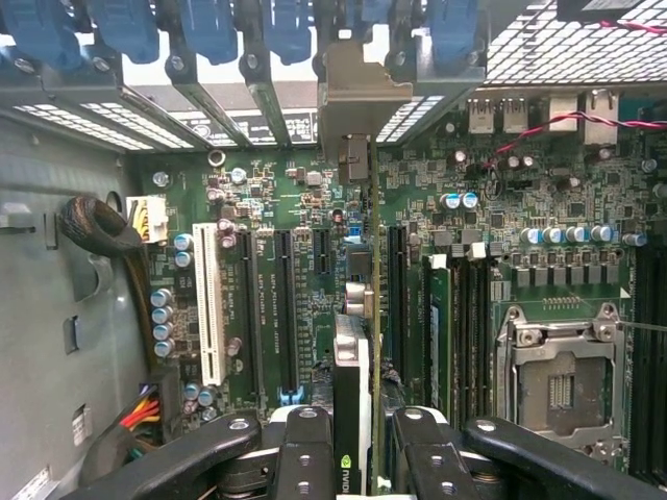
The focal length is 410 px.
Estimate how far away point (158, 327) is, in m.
0.218
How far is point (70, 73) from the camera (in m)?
0.110
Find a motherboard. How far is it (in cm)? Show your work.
Location: (508, 276)
Opposite edges: (150, 254), (632, 298)
Apparent size = sqrt((632 - 150)**2 + (298 - 254)**2) = 484 px
Actual size ~ 27.4 cm
Distance = focal length * actual size / apparent size = 410 * 27.4 / 484 = 23.2 cm
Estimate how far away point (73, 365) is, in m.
0.167
